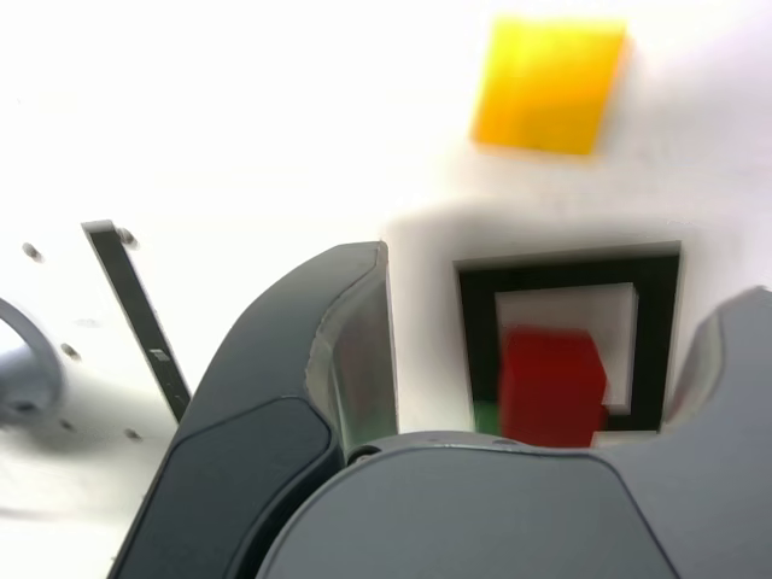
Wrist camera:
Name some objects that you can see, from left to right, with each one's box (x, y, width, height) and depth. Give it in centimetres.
1. black flat strip: [82, 221, 109, 201], 25.0 cm
2. black square frame: [456, 244, 224, 187], 20.8 cm
3. yellow block: [473, 18, 152, 136], 18.0 cm
4. red block: [499, 327, 108, 121], 19.7 cm

